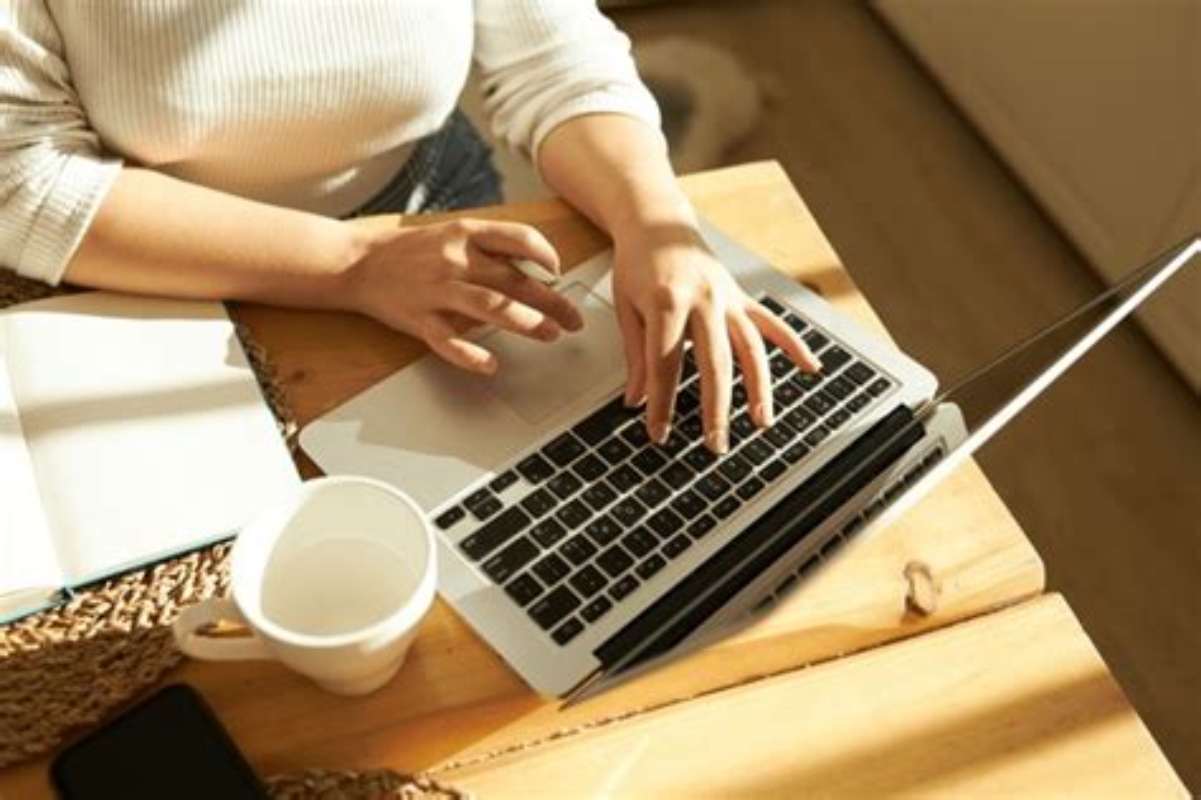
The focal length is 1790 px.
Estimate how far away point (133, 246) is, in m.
0.862
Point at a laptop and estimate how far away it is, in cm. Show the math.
Location: (642, 507)
Opposite edges: (330, 469), (1181, 264)
Size in pixels = √((1181 - 330)² + (469 - 264)²) = 875 px
Physical size ≈ 40.5 cm
Distance = focal length · physical size / size in pixels = 1790 · 40.5 / 875 = 82.9 cm
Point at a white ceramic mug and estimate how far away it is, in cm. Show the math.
Location: (325, 586)
Opposite edges: (188, 654), (432, 532)
Size in pixels = √((432 - 188)² + (654 - 532)²) = 273 px
Physical size ≈ 11.2 cm
Distance = focal length · physical size / size in pixels = 1790 · 11.2 / 273 = 73.4 cm
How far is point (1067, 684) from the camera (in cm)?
79.4
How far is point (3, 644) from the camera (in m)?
0.761
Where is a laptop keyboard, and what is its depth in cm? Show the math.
Location: (649, 487)
Opposite edges: (487, 573), (867, 365)
Size in pixels = √((867 - 487)² + (573 - 365)²) = 433 px
Physical size ≈ 19.9 cm
Distance = focal length · physical size / size in pixels = 1790 · 19.9 / 433 = 82.3 cm
